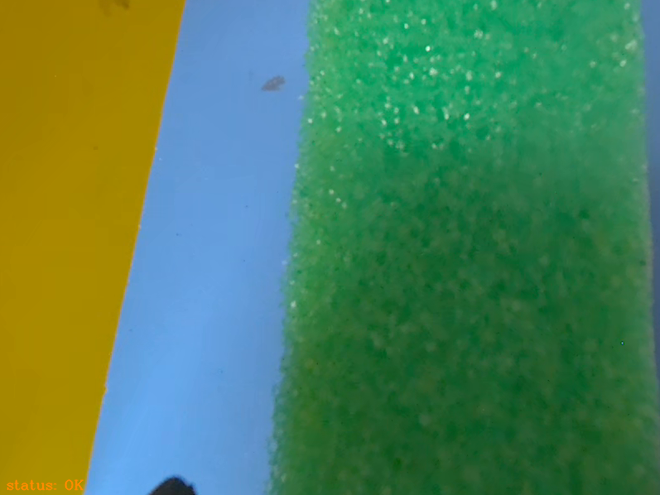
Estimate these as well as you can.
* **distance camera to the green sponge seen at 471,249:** 9.7 cm
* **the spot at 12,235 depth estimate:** 13.0 cm
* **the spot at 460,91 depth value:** 10.1 cm
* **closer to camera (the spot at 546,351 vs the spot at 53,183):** the spot at 546,351
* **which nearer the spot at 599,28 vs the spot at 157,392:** the spot at 599,28
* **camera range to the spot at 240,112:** 14.8 cm
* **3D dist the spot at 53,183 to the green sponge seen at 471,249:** 9.4 cm
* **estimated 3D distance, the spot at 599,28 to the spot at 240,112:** 9.1 cm
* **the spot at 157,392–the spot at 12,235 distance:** 4.6 cm
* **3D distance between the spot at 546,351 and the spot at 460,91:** 4.7 cm
